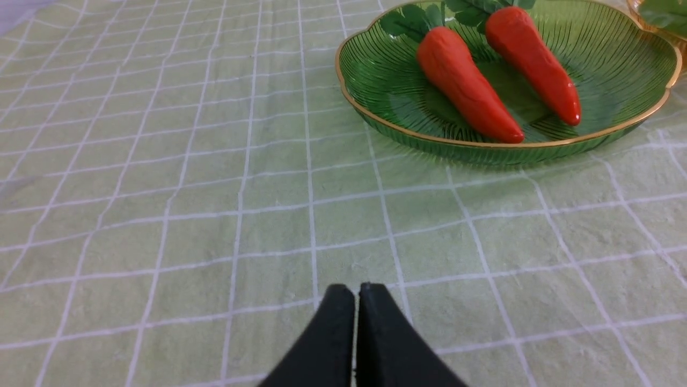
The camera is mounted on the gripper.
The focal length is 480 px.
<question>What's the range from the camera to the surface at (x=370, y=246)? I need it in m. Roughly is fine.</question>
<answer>approximately 0.29 m</answer>
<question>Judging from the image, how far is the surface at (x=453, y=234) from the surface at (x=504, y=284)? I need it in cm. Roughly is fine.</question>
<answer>approximately 4 cm</answer>
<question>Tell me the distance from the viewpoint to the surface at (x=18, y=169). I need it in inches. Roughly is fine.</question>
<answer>approximately 15 in</answer>
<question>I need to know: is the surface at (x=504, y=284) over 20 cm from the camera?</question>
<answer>yes</answer>
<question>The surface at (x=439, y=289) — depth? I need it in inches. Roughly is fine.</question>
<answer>approximately 10 in</answer>
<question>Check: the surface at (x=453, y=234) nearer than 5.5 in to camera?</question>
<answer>no</answer>
